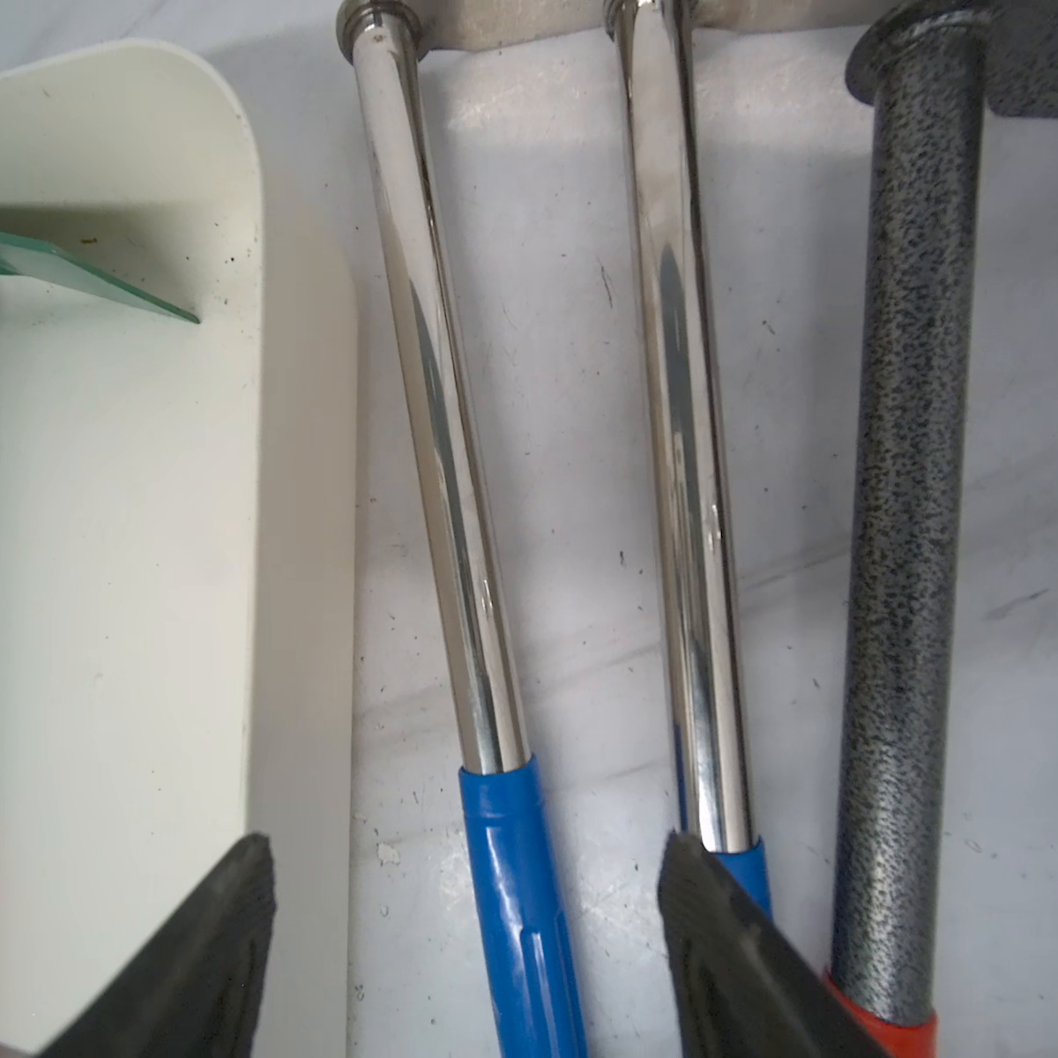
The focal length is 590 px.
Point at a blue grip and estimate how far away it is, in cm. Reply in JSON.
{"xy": [525, 931], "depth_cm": 17.8}
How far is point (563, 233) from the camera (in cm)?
20.4
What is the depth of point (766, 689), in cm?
18.2
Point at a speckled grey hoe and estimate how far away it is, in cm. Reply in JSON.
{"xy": [919, 56], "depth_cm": 14.4}
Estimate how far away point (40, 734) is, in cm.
25.1
